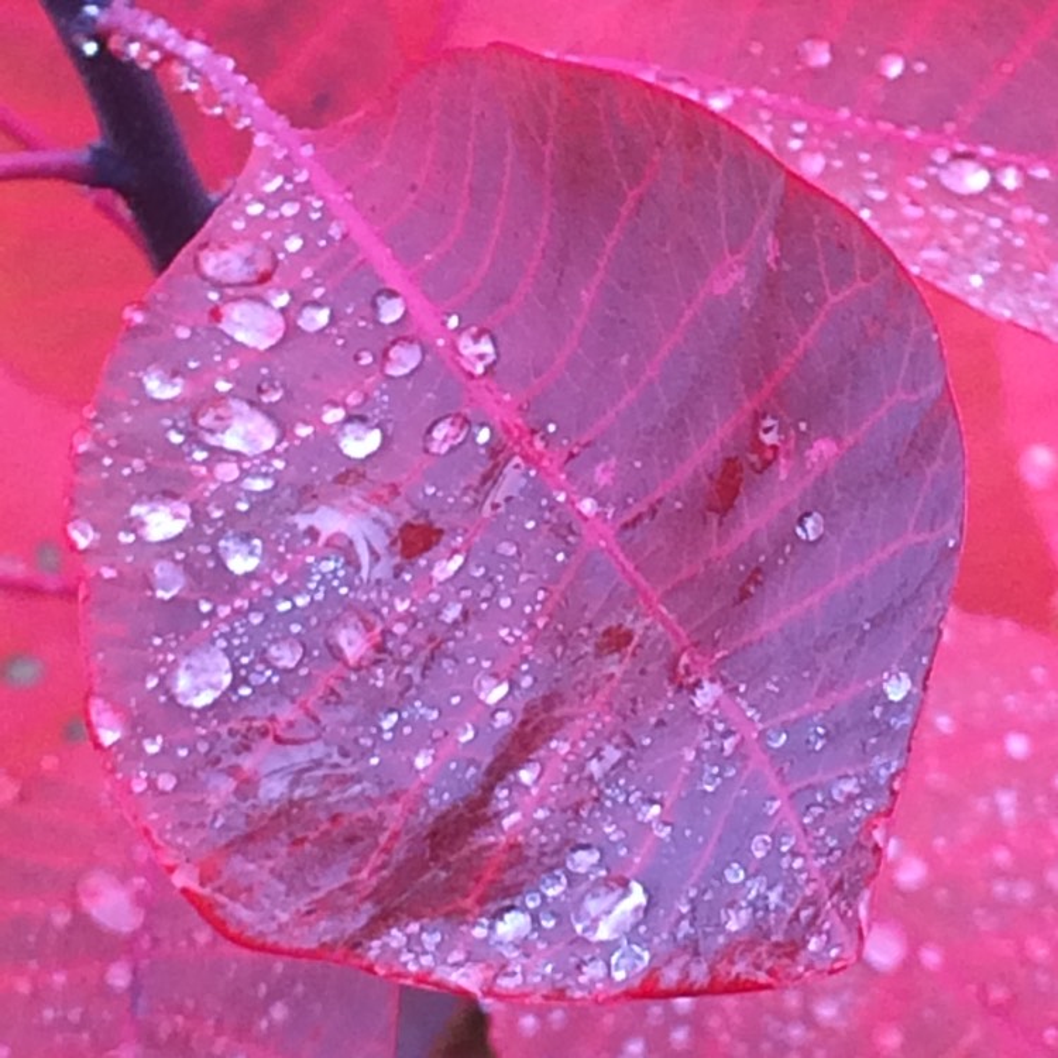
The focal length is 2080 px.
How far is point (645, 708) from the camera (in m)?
0.12
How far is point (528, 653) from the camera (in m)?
0.12
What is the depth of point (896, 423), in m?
0.12
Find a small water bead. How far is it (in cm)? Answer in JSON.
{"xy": [237, 426], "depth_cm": 11.7}
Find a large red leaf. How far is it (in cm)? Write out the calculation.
Position in the image: (525, 545)
Edges: (497, 51), (546, 989)
Span in the image = sqrt((546 - 497)**2 + (989 - 51)**2) = 939 px
Physical span ~ 5.3 cm
Depth = focal length * physical span / span in the image = 2080 * 5.3 / 939 = 11.7 cm
